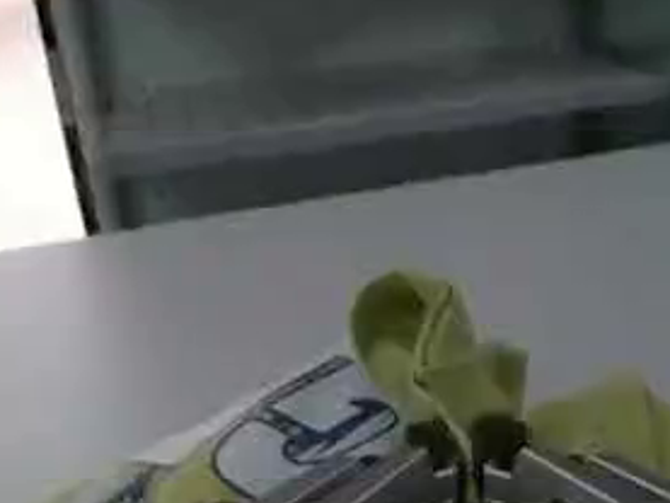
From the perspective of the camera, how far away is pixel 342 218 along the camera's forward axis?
59.2cm

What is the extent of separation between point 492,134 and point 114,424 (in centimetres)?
133.1

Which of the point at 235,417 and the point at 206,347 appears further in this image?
the point at 206,347

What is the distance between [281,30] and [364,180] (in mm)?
324

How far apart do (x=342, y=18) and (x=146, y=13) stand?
34.7 cm

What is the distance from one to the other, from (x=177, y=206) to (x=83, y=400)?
1149 mm

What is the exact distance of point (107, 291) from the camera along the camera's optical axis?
51.3cm

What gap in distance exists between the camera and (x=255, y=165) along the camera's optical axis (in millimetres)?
1519

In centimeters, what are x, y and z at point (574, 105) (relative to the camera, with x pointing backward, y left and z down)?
(-122.7, -38.0, -23.1)

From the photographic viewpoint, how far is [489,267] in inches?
18.97

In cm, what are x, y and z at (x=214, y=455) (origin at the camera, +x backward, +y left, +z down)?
(-31.6, 4.6, 7.9)

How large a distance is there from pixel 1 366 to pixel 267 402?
165mm

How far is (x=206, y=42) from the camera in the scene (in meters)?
1.451

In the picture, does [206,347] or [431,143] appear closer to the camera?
[206,347]

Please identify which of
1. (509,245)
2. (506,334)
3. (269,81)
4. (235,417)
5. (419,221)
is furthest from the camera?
(269,81)

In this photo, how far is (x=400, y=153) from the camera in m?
1.568

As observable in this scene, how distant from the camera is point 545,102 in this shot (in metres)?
1.216

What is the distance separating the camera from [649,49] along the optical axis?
1.444 meters

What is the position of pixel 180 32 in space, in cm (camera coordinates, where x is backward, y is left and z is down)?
(-143.7, 26.9, -38.7)

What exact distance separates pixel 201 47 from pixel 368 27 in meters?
0.309

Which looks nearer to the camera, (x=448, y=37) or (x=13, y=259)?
(x=13, y=259)

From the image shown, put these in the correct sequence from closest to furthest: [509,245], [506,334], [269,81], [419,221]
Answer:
[506,334] < [509,245] < [419,221] < [269,81]

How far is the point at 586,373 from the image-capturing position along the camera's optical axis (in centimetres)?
35.9
